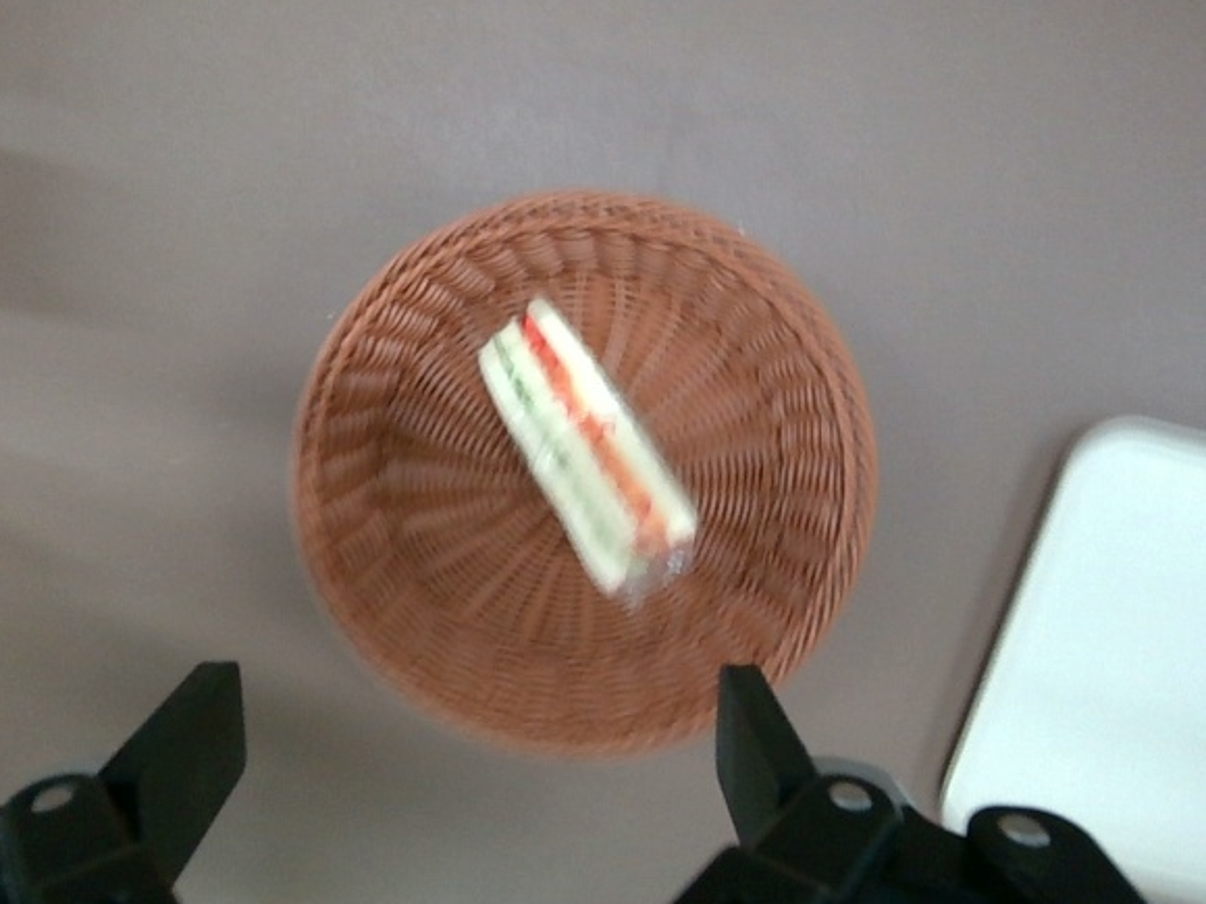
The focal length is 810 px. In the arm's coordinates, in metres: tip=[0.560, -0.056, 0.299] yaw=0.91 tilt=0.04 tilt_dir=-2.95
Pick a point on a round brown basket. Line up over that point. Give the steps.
Round brown basket: at (446, 568)
Where the gripper would land: (530, 468)
Offset right in the picture ~ -0.052 m
Offset up in the picture ~ -0.073 m
Picture right, in the arm's axes = (cos(yaw), sin(yaw)) = (cos(0.91), sin(0.91)) = (0.614, 0.790)
Picture up, in the arm's axes = (-sin(yaw), cos(yaw)) = (-0.790, 0.614)
Move = offset right * picture right + offset up * picture up = -0.052 * (0.614, 0.790) + (-0.073) * (-0.790, 0.614) = (0.026, -0.086) m
Goal = tip + move = (0.560, -0.056) + (0.026, -0.086) = (0.586, -0.142) m
Length of the move = sqrt(0.026**2 + (-0.086)**2) = 0.090 m
Lined up to begin with (within 0.02 m)? 0.090 >= 0.02, so no
